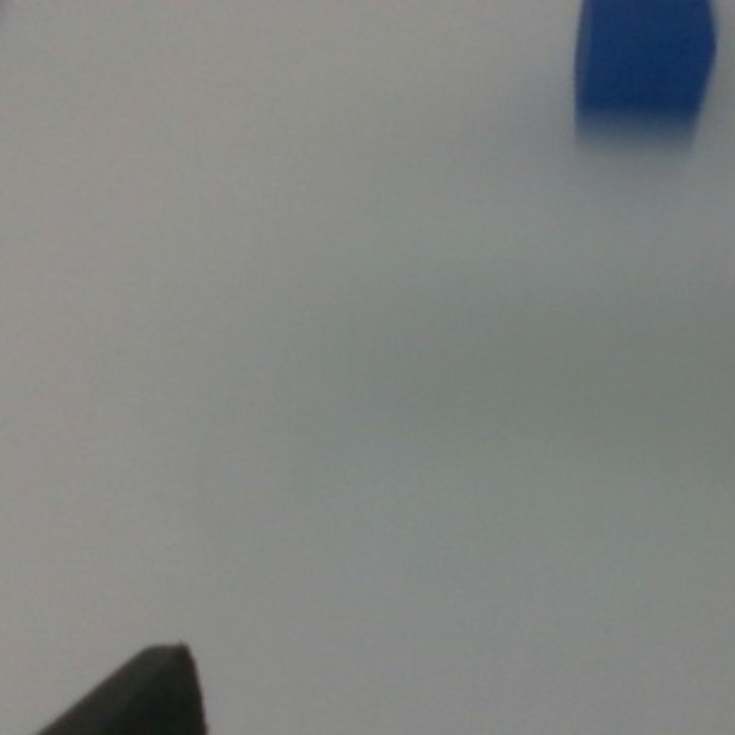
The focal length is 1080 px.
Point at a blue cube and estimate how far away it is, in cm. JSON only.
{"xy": [642, 37], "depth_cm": 42.7}
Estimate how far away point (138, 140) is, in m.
0.459
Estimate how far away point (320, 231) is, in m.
0.435
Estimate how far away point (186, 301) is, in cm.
41.6
